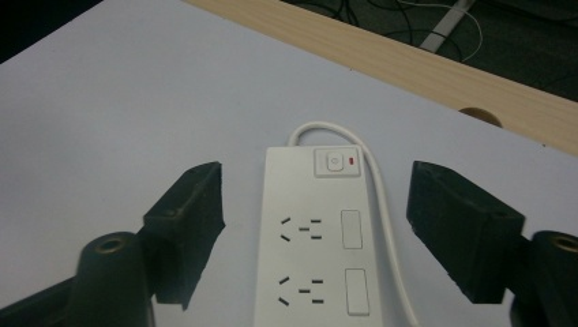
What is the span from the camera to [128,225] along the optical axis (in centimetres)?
26.3

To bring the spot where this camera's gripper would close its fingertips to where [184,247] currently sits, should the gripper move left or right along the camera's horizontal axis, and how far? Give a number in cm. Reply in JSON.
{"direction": "left", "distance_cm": 3.2}

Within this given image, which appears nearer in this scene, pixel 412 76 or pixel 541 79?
pixel 412 76

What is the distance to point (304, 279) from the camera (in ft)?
0.671

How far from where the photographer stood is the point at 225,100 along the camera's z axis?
13.02 inches

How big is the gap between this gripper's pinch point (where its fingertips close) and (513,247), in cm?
6.3

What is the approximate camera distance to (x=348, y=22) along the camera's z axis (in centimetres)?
134.4

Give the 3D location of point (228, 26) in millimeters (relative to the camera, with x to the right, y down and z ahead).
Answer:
(-82, -185, 401)

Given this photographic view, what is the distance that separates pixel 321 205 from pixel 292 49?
22.0cm

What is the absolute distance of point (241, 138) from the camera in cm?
30.2

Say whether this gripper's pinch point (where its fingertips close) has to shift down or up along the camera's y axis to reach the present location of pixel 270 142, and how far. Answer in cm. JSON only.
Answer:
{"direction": "up", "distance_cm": 2.7}

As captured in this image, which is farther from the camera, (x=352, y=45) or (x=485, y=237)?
(x=352, y=45)

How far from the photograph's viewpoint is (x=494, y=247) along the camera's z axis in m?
0.070

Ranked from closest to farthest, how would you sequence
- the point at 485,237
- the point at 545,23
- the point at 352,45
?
the point at 485,237 < the point at 352,45 < the point at 545,23

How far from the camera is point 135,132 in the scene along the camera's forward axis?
317mm

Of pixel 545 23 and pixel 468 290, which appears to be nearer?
pixel 468 290

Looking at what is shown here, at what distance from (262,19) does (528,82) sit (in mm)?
1154

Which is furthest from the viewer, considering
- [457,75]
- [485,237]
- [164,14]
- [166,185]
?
[164,14]

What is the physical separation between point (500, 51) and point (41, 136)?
148.9cm

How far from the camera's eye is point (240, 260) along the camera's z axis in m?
0.239

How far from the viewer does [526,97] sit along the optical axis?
1.055ft

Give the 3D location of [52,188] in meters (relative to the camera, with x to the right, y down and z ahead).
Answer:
(-0.231, 0.025, 0.288)

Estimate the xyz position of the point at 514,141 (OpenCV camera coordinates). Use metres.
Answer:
(0.209, -0.020, 0.272)

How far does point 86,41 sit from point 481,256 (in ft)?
1.660

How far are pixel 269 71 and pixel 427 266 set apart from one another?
0.258 m

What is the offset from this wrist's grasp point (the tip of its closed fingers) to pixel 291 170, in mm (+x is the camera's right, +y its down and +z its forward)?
(-7, 0, 137)

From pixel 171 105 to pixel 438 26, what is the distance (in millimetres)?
1313
